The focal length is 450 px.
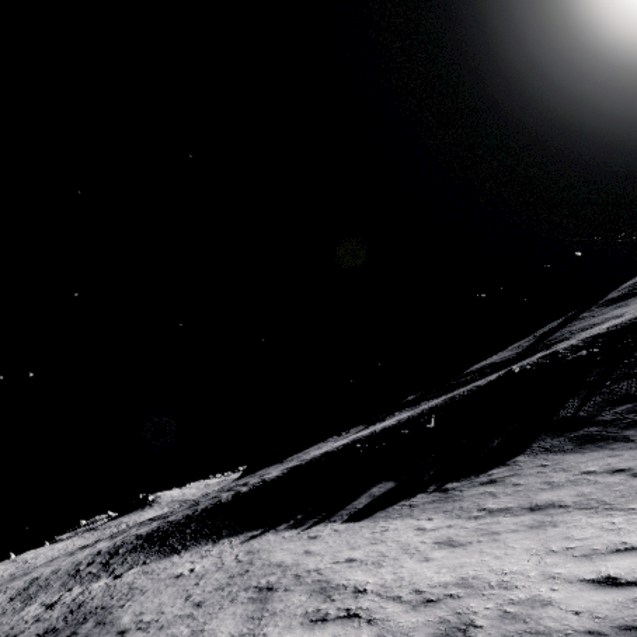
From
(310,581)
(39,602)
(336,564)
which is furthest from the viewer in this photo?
(39,602)

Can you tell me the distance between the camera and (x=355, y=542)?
11.7m

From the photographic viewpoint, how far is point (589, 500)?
356 inches

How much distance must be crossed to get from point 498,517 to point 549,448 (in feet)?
14.7

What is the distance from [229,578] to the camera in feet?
40.4

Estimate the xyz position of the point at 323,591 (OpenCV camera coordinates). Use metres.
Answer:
(0.04, 5.31, 8.55)

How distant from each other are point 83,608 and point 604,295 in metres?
51.1

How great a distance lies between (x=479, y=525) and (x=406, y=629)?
14.2 ft

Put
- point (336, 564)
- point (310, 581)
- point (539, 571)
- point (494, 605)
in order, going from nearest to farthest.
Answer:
point (494, 605)
point (539, 571)
point (310, 581)
point (336, 564)

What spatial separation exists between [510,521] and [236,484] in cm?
3195

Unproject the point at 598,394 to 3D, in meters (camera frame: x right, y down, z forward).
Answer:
(8.99, 2.61, 15.76)

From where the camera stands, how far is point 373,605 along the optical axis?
7.14 meters

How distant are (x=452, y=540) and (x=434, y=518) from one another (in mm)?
2375

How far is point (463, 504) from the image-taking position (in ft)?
38.4

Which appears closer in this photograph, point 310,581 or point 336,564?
point 310,581

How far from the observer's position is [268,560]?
1289cm

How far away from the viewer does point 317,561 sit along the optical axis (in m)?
10.9

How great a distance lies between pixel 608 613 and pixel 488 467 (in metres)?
9.34

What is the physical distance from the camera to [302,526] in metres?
16.5

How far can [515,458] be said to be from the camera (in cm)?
1391

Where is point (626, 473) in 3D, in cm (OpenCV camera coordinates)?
(611, 320, 974)

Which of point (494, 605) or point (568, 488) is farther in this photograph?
point (568, 488)

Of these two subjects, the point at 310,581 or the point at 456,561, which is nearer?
the point at 456,561
